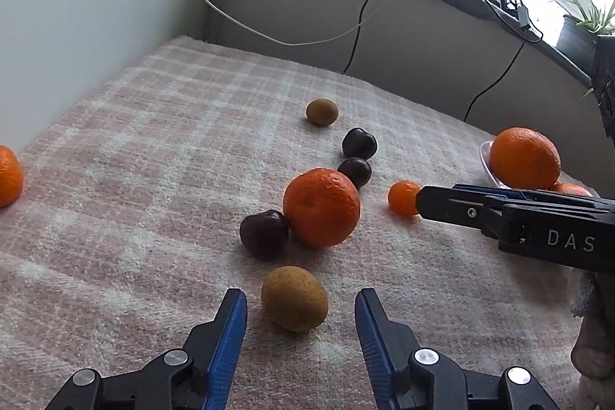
**Question:** Would the large orange located at (320, 206) make it through a 2 centimetres-wide passage?
a. Yes
b. No
**Answer:** b

**Question:** Camera-to-plaid blanket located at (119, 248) range?
a. 66 centimetres
b. 144 centimetres
c. 30 centimetres
d. 14 centimetres
**Answer:** d

**Question:** From this vantage point, how far off is the brown round fruit located at (320, 112)?
a. 26 centimetres
b. 58 centimetres
**Answer:** a

